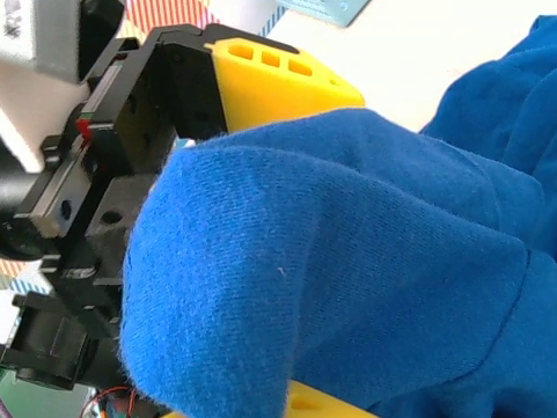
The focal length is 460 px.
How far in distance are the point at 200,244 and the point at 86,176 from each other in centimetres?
8.9

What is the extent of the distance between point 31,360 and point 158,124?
327mm

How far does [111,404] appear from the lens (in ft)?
1.57

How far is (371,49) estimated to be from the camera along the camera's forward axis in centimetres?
48.9

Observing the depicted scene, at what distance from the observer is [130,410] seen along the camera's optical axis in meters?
0.45

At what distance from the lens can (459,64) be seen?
1.297ft

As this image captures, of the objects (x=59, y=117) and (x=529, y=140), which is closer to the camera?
(x=59, y=117)

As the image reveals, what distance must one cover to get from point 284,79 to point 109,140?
7.0 centimetres

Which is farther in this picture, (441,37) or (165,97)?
(441,37)

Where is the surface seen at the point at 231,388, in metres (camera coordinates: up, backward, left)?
(-0.023, -0.056, 0.006)

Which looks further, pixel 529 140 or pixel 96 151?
pixel 529 140

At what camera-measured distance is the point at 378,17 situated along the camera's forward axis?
1.656 ft

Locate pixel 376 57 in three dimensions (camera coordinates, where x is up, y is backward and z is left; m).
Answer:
(0.154, -0.475, -0.100)

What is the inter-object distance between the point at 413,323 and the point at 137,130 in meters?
0.10

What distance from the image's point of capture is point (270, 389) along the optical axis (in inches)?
2.32

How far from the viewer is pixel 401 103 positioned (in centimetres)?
42.0

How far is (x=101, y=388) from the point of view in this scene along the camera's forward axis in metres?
0.46

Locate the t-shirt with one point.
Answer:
(359, 256)
